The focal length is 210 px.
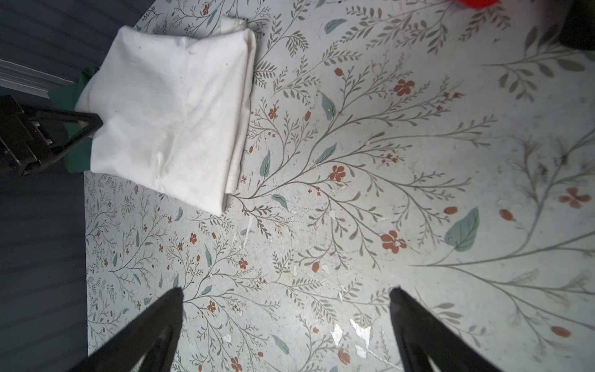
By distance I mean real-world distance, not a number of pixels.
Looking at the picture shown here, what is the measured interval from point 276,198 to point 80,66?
71.2 centimetres

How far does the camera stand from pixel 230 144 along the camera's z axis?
26.3cm

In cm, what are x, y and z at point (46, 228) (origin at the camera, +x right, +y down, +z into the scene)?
(-63.0, 11.6, 54.5)

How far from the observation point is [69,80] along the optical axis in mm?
608

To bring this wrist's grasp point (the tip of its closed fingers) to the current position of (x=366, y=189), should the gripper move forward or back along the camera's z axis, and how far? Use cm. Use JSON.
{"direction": "forward", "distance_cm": 10.1}

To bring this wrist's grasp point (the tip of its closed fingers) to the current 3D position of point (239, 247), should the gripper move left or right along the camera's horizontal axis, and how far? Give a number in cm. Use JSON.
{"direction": "left", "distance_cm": 6.1}

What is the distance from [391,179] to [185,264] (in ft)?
1.04

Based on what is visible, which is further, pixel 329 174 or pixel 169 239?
pixel 169 239

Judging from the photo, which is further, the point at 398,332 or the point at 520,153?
the point at 520,153

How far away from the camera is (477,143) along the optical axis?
155 mm

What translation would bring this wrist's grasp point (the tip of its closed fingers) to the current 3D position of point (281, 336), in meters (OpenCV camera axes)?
(-0.005, 0.115, 0.142)

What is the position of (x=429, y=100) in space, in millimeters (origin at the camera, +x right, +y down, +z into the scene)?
(118, -62, 171)

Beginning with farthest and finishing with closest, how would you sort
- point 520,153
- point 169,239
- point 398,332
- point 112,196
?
point 112,196 > point 169,239 > point 520,153 > point 398,332

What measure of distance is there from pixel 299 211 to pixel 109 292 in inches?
20.27

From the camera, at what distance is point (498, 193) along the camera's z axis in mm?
149

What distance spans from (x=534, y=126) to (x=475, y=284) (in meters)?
0.11

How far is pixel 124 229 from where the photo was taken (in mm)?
440

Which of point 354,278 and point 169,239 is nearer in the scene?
point 354,278

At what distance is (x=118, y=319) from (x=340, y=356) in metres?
0.49

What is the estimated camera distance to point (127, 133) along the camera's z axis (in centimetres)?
28.6

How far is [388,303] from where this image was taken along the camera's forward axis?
0.599 ft

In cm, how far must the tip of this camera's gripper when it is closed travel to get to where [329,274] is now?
13.0

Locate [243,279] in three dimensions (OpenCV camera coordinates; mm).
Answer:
(-57, 118, 269)

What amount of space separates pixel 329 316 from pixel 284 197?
0.404 ft

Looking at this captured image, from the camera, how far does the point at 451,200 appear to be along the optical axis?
16.2 cm

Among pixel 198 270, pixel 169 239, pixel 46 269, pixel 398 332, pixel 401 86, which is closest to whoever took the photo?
pixel 398 332

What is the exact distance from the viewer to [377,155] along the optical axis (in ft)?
0.63
